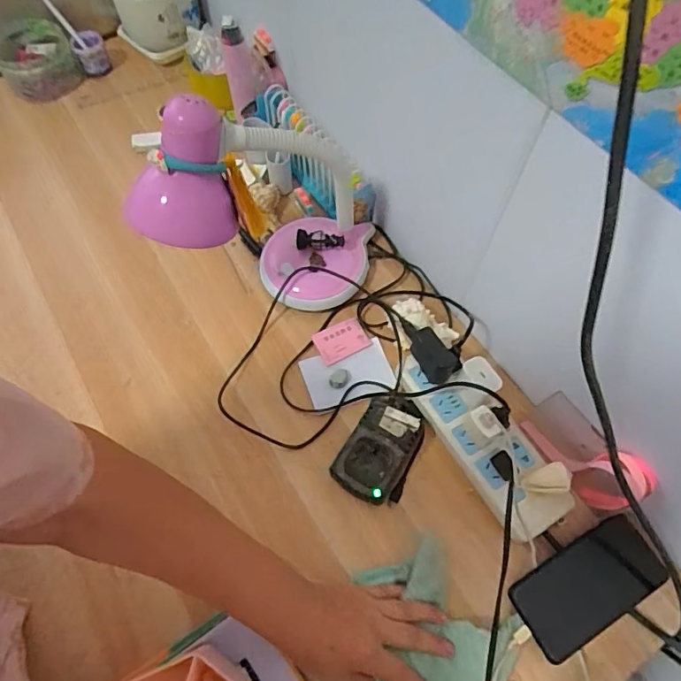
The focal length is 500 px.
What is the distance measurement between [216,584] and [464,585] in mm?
258

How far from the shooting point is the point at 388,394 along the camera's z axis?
1.950ft

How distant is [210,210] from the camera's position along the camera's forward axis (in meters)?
0.490

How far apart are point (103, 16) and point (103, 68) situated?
0.422 feet

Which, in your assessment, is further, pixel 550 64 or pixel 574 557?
pixel 574 557

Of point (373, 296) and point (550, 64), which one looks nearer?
point (550, 64)

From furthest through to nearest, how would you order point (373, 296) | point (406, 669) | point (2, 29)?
point (2, 29) → point (373, 296) → point (406, 669)

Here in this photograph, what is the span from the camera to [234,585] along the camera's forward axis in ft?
1.304

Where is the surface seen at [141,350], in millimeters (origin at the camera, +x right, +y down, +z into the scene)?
(-251, 13, 631)

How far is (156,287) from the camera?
0.677m

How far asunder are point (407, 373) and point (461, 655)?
11.24 inches

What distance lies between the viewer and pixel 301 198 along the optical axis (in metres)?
0.707

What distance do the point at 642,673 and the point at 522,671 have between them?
356 millimetres

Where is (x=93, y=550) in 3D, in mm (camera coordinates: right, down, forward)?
(-180, 153, 363)

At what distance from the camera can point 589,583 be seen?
49.3cm

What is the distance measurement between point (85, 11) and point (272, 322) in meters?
0.724

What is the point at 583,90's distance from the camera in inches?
13.38

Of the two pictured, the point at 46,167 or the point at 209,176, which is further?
the point at 46,167

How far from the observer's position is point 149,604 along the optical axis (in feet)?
1.660

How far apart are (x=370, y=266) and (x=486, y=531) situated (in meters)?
0.360

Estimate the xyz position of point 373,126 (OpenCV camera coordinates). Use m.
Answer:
(0.057, -0.366, 0.852)

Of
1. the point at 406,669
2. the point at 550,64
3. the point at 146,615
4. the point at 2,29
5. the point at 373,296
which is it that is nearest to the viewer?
the point at 550,64

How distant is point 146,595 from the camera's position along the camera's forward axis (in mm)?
510
